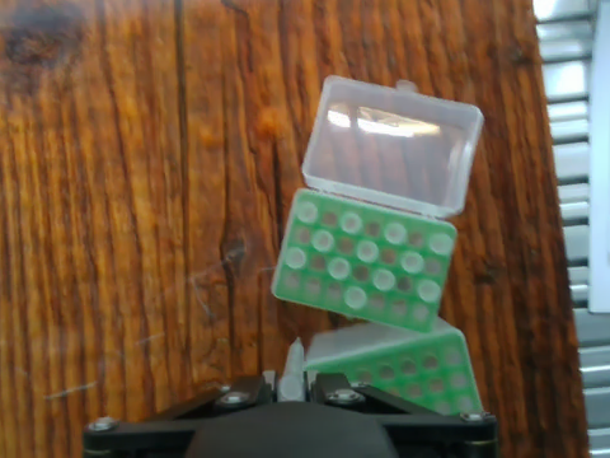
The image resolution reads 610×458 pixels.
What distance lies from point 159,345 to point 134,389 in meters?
0.028

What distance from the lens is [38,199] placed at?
32.1 cm

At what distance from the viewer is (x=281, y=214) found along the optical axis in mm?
316

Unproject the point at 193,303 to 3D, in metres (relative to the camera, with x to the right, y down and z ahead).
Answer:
(-0.062, 0.041, 0.318)

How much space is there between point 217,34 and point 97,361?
19.3 centimetres

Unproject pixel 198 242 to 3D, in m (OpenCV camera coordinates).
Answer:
(-0.059, 0.007, 0.318)

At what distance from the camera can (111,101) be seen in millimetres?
320

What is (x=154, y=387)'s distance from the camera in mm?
318

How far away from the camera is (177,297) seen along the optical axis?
0.318 m

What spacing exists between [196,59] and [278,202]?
92 millimetres

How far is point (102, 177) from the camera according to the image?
320mm

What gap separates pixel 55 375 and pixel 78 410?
2.3 cm

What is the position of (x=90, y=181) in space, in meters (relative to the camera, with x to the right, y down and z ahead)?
(-0.119, -0.027, 0.320)

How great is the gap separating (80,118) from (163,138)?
48 mm

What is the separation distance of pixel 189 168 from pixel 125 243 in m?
0.055

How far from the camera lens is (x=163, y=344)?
0.319 m

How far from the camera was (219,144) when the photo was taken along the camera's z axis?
1.040ft

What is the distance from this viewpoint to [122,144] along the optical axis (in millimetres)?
319
